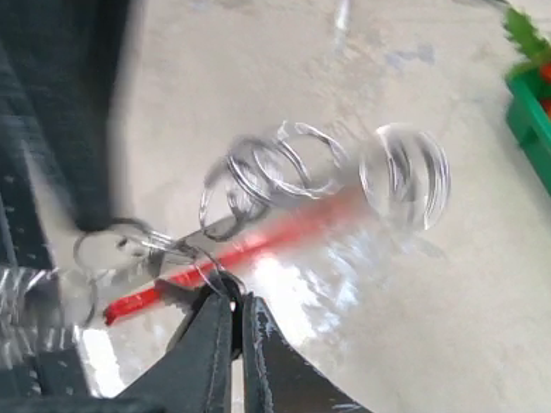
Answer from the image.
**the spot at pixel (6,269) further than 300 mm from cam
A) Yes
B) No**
A) Yes

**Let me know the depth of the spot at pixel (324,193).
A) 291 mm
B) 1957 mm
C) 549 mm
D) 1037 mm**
C) 549 mm

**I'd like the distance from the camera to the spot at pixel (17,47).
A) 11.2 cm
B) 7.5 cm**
A) 11.2 cm

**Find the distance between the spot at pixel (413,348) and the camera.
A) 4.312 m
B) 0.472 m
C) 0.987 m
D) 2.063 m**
B) 0.472 m

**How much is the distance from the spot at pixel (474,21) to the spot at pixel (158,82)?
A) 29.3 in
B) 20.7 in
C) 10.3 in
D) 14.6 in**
D) 14.6 in

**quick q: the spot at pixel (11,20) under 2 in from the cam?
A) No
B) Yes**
A) No

